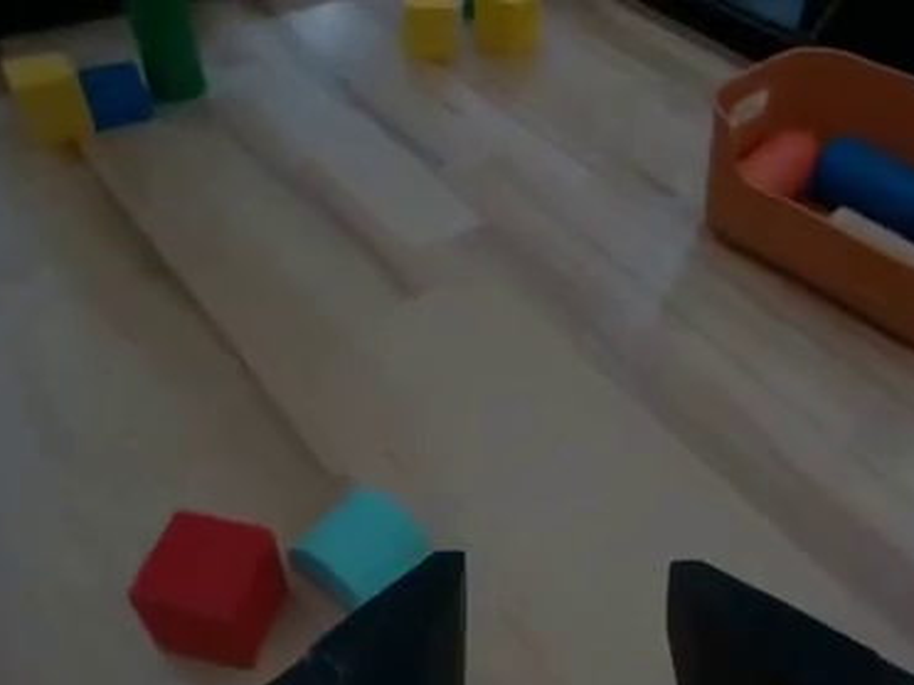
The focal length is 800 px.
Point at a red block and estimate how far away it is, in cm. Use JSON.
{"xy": [210, 577], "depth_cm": 21.5}
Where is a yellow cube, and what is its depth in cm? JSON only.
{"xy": [40, 75], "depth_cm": 38.8}
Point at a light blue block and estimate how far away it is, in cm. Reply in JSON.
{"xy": [363, 545], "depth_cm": 23.9}
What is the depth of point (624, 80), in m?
0.486
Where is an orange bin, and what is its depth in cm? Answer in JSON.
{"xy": [819, 89], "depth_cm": 38.8}
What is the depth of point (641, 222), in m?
0.389
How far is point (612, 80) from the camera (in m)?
0.485
